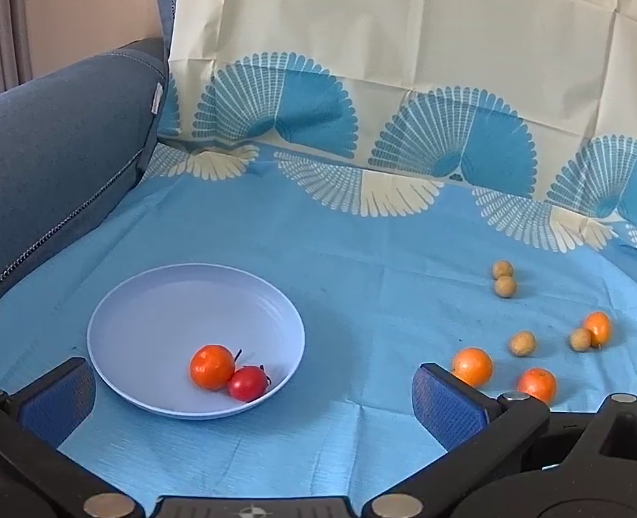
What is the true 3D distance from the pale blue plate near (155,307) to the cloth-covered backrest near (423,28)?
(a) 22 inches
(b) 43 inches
(a)
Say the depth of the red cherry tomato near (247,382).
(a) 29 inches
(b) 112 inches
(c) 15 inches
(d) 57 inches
(c)
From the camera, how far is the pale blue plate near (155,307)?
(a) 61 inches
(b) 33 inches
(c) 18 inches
(c)
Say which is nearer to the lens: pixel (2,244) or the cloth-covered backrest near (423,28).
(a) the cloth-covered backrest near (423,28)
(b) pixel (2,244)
(b)
